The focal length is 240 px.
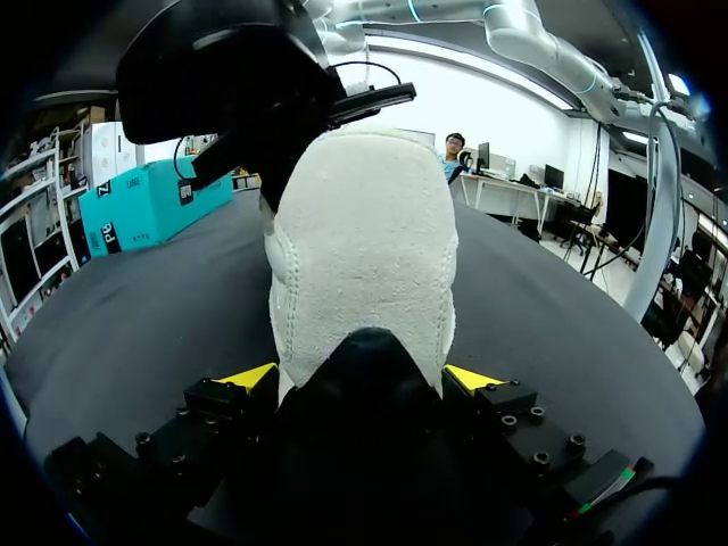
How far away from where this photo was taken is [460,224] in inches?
16.11

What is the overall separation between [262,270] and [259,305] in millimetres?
65

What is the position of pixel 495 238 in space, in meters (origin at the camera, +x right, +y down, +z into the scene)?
(0.221, -0.067, 0.351)

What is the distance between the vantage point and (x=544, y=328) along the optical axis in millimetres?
159

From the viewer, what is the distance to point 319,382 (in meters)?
0.076

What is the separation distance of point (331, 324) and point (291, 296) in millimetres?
15

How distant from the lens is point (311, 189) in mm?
68

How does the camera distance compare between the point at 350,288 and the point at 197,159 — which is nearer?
the point at 350,288

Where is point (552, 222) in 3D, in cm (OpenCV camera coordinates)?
(354.2, -105.0, 335.1)

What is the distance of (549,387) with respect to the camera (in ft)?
0.353

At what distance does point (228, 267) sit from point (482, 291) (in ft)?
0.888

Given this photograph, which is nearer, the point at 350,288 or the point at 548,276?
the point at 350,288

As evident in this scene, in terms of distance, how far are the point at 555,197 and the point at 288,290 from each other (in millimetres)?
4280

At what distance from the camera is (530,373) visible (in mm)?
121

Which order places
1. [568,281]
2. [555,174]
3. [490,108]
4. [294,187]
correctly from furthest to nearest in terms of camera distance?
[555,174] → [490,108] → [568,281] → [294,187]

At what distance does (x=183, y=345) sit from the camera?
0.446 feet

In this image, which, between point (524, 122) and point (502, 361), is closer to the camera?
point (502, 361)

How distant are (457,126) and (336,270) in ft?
12.073

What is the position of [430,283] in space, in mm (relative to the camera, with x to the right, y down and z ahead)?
(21, 2, 72)

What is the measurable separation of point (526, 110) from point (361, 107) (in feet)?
15.059

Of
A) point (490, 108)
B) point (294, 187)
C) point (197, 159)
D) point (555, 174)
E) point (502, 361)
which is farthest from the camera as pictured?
point (555, 174)

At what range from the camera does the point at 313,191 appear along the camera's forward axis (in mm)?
68

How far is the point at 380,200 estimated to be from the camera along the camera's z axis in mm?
68
